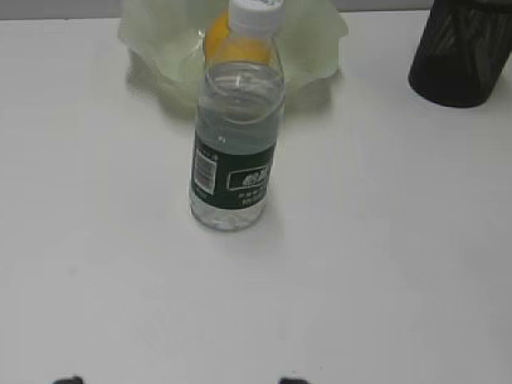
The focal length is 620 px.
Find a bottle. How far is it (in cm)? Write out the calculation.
Position in the image: (242, 96)
Opposite edges: (199, 103), (280, 113)
Size in pixels = √((280 - 199)² + (113 - 103)²) = 82 px
Real size ≈ 5.3 cm
Depth = focal length × real size / size in pixels = 620 × 5.3 / 82 = 40.1 cm
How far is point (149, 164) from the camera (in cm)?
52.2
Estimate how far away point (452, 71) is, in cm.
56.5
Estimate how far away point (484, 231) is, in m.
0.480
